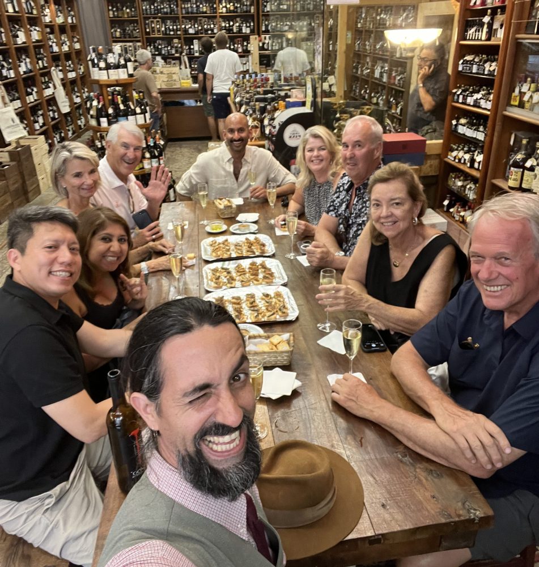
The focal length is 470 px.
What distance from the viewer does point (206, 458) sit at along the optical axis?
0.88 metres

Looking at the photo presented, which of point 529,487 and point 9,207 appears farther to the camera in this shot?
point 9,207

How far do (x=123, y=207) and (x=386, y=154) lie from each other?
7.48 ft

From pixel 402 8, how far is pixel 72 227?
5238 mm

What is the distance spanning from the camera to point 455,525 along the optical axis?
1.16 m

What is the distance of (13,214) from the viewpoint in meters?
1.74

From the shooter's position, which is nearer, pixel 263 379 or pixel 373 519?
pixel 373 519

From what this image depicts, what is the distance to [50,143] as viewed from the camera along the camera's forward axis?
27.1 ft

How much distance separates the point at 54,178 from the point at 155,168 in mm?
906

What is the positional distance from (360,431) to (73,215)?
4.27 feet

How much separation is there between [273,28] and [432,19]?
246 centimetres

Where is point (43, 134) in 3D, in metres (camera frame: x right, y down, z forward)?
(-3.93, -2.59, 8.22)

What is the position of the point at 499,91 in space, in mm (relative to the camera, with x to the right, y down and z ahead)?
(1971, -1648, 4055)

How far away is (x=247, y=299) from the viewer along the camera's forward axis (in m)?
2.13

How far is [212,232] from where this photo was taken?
3.05 meters

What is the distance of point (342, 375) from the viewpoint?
1648 millimetres

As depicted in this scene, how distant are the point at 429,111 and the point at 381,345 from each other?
4.20 metres

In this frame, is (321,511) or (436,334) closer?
(321,511)

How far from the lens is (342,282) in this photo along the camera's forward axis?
8.00 ft

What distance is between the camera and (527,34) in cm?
374

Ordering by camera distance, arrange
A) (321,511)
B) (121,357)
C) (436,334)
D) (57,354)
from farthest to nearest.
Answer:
(121,357) → (436,334) → (57,354) → (321,511)

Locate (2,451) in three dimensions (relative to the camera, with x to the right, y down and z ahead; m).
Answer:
(-0.83, 0.53, 1.48)

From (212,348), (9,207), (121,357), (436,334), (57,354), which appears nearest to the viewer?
(212,348)
